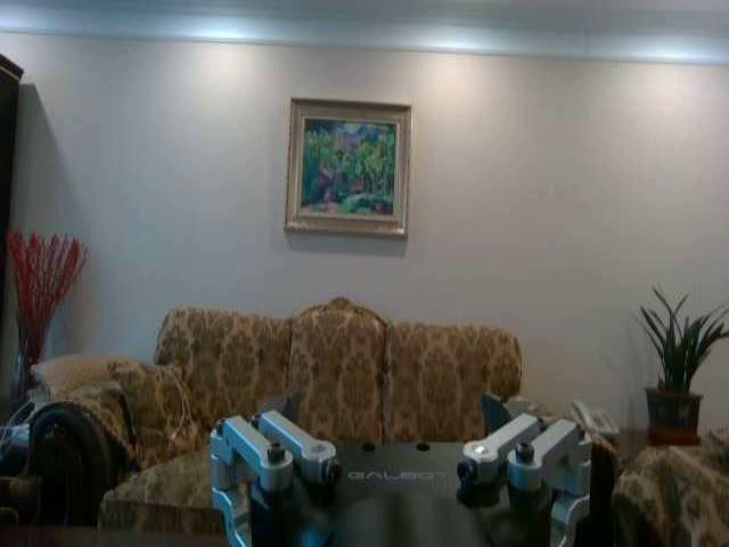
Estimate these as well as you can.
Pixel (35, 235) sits 2.22 meters from the camera.
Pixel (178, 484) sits 1.39 meters from the camera.
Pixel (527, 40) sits 2.43 meters from the camera.
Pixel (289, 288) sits 2.34 meters from the camera.
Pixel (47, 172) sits 2.41 meters from the camera.
